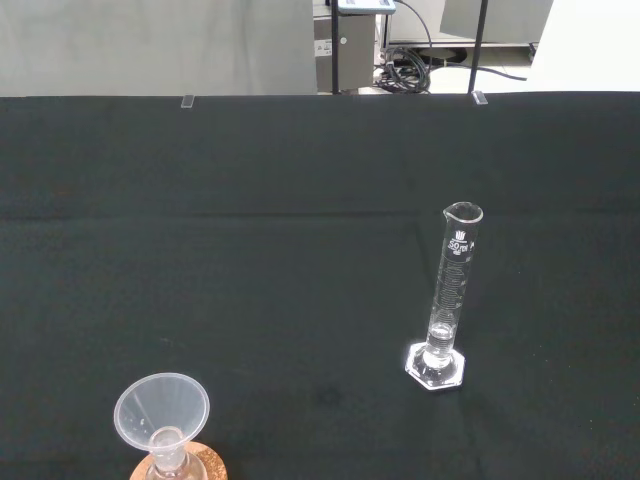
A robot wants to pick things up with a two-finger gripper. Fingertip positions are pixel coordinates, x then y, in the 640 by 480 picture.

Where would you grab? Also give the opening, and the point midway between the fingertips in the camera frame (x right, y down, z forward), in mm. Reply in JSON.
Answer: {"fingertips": [[425, 236], [488, 249]], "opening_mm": 51, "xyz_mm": [111, 2, 507]}

